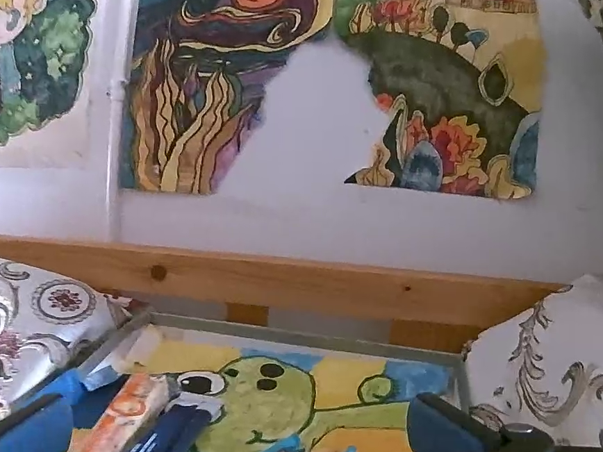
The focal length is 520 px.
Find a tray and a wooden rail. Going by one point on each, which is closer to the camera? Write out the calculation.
Tray: at (455, 376), depth ≈ 46.8 cm
Wooden rail: at (234, 273), depth ≈ 58.3 cm
Depths: 46.8 < 58.3
Closer to the camera: tray
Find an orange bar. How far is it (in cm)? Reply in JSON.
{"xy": [126, 416], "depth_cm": 41.3}
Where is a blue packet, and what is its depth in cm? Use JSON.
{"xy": [164, 444], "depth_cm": 38.7}
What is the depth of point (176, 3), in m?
0.603
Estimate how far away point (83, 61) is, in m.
0.642
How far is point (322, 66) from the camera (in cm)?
58.3
